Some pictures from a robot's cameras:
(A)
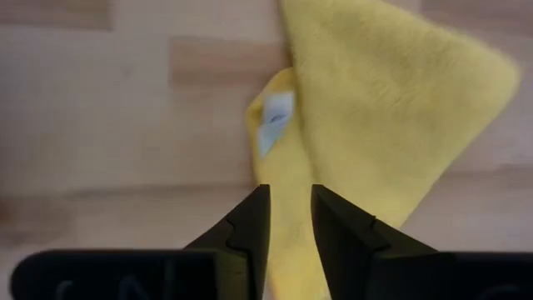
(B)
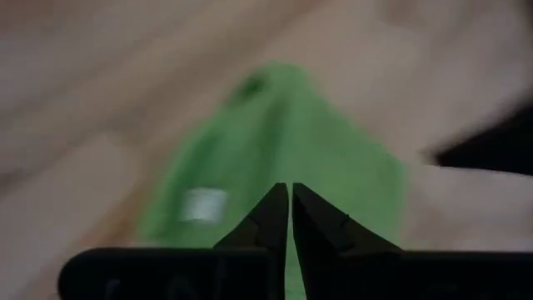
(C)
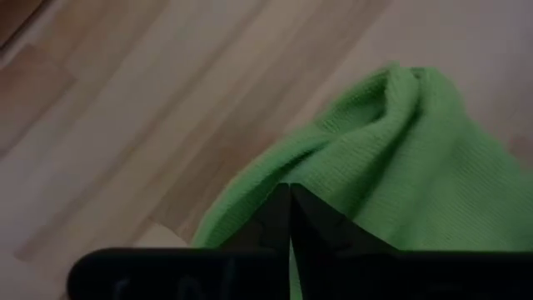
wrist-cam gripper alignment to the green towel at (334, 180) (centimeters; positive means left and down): [-1.8, -0.4]
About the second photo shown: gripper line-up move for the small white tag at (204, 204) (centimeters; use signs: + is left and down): [+5.6, +4.4]
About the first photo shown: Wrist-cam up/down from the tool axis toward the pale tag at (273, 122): up
